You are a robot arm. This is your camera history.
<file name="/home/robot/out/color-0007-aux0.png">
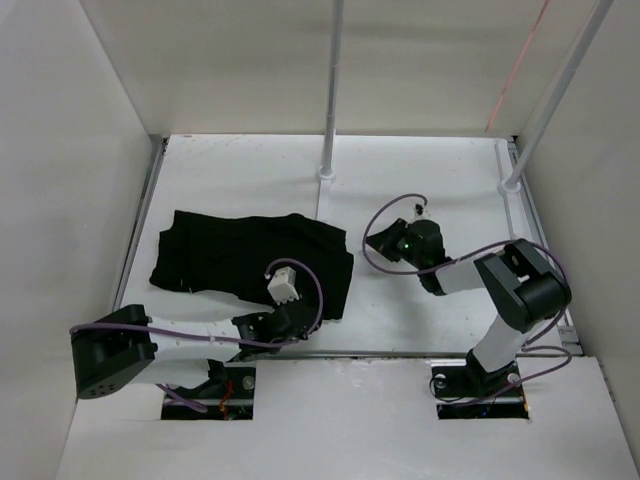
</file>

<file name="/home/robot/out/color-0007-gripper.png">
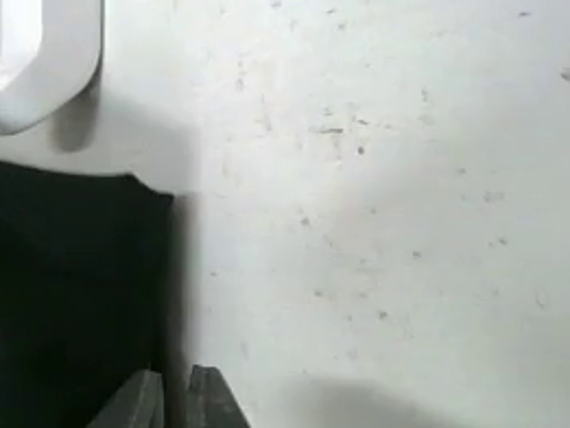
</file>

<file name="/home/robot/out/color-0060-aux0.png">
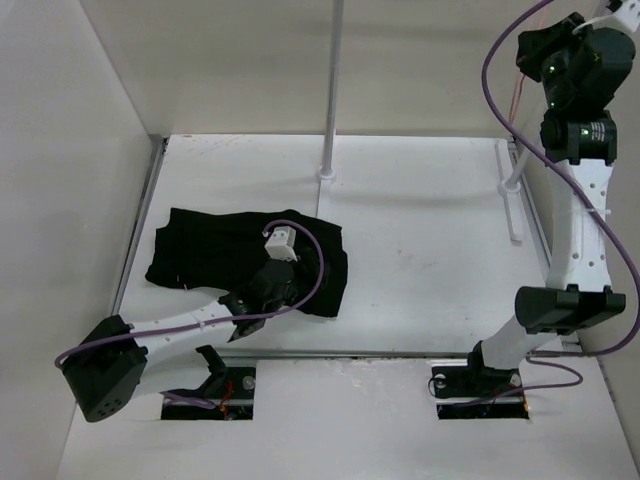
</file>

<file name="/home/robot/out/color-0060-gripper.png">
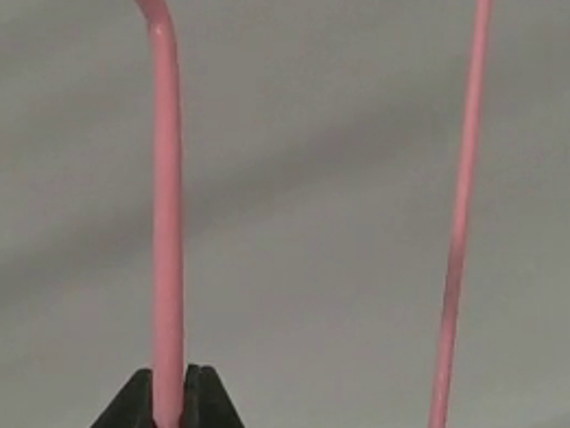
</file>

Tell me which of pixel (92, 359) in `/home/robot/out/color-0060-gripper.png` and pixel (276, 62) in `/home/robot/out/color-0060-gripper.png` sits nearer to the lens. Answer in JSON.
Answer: {"answer": "pixel (276, 62) in `/home/robot/out/color-0060-gripper.png`"}
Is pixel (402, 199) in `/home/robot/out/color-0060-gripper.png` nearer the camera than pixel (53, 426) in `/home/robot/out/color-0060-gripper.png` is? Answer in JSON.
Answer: {"answer": true}
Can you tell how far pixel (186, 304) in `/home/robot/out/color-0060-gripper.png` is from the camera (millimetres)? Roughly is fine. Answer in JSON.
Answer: {"answer_mm": 550}
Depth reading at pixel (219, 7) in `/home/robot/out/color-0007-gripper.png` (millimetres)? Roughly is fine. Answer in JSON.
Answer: {"answer_mm": 207}
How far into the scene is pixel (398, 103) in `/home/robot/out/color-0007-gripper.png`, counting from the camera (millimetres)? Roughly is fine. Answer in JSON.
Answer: {"answer_mm": 164}
